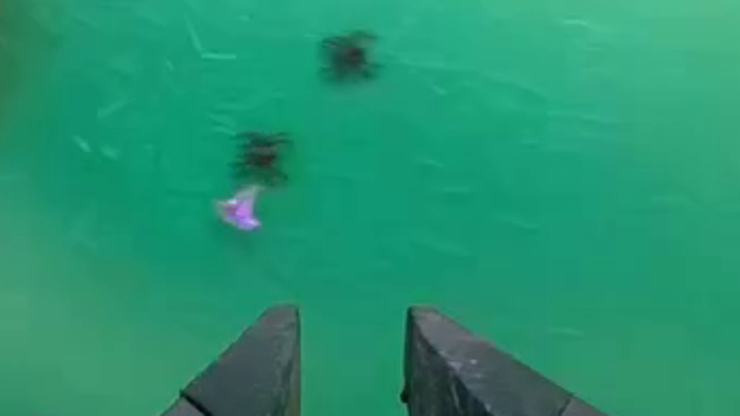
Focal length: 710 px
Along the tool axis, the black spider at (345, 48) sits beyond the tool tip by 27.6 cm.
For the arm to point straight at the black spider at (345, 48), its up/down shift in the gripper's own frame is 1.3 cm up.
